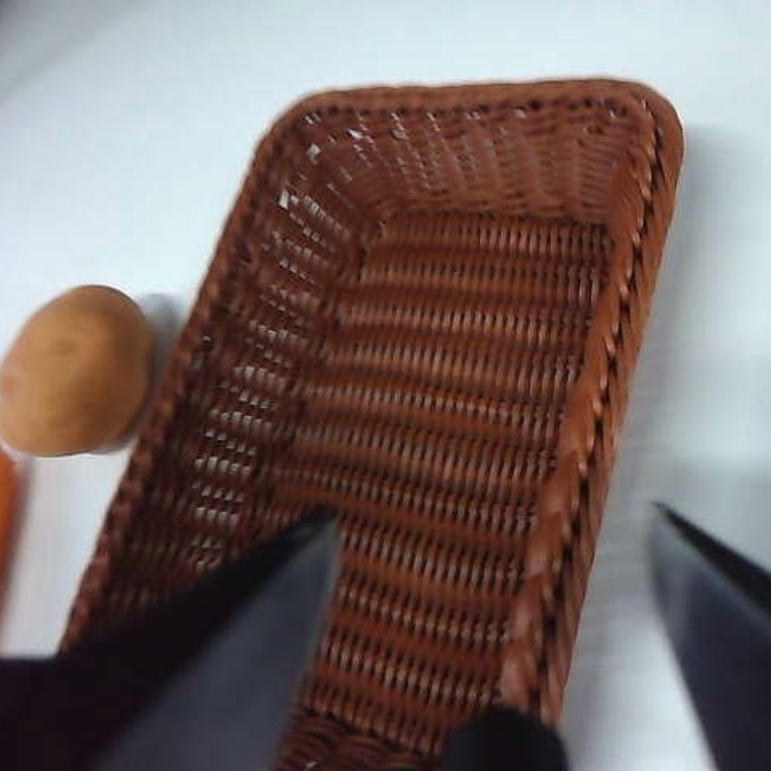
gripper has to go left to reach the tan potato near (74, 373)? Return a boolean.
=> True
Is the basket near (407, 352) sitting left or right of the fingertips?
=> Left.
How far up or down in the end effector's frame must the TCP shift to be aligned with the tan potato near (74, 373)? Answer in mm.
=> Down by 47 millimetres.
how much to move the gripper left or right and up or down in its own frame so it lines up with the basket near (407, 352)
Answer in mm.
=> Left by 41 millimetres, down by 37 millimetres.
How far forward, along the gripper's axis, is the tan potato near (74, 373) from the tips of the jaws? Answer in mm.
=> 215 millimetres.
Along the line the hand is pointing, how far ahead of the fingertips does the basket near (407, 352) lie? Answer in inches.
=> 8.6 inches.
